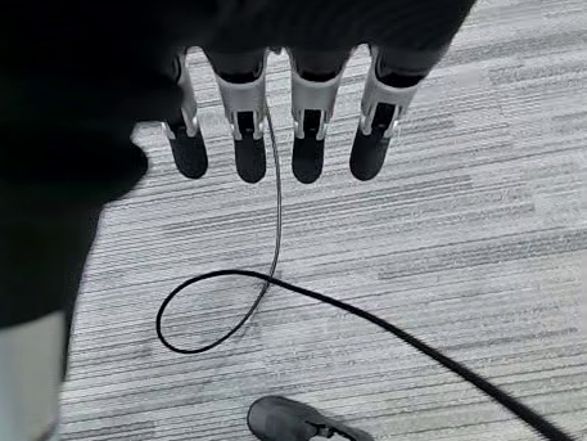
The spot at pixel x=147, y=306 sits 60.2 centimetres from the camera.
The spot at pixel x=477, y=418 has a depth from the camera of 54.6 centimetres.
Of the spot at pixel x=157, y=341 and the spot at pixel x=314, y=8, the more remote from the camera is the spot at pixel x=157, y=341.
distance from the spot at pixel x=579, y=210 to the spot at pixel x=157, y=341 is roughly 66.3 centimetres
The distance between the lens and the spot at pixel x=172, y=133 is 18.1 centimetres.
